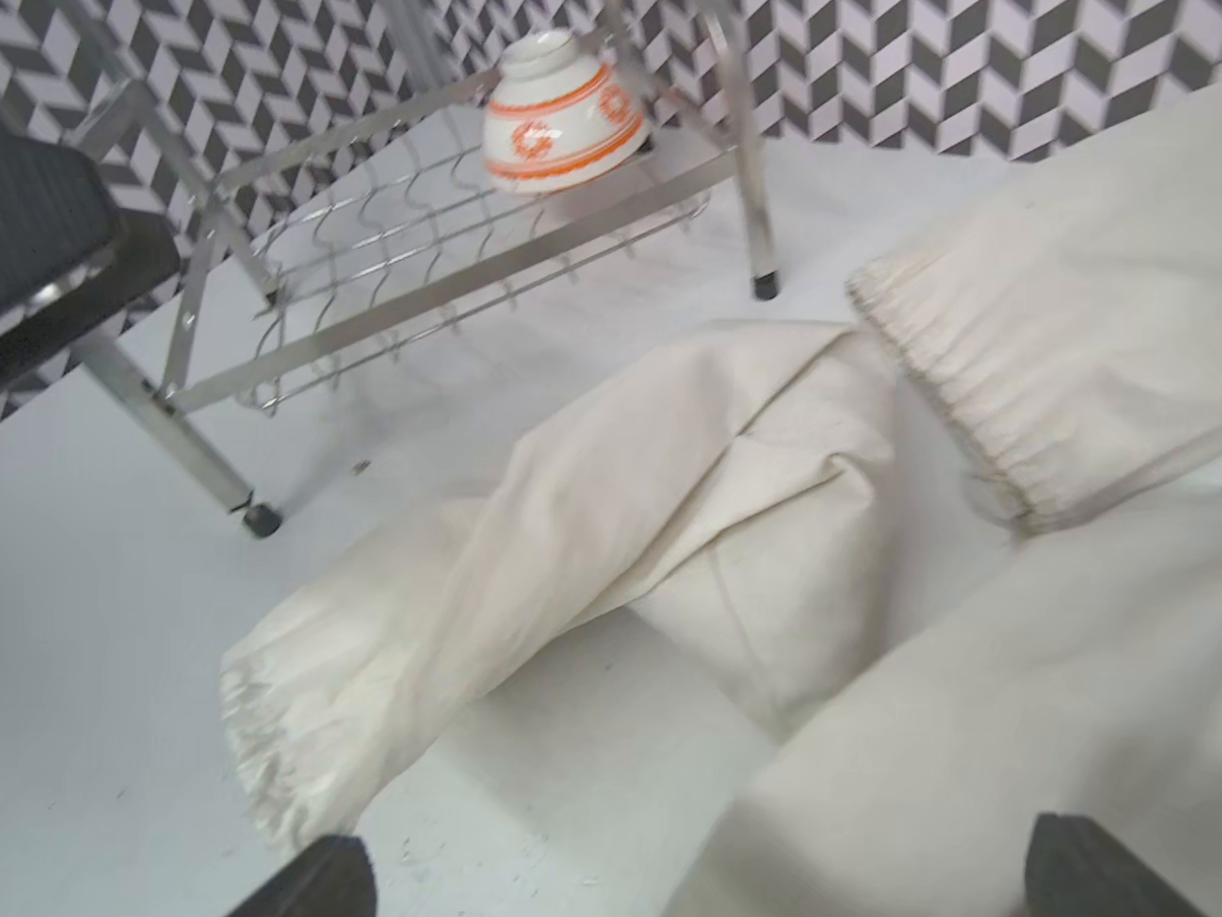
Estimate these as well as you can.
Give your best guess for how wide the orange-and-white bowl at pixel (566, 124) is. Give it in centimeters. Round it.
That'd be about 10 centimeters.

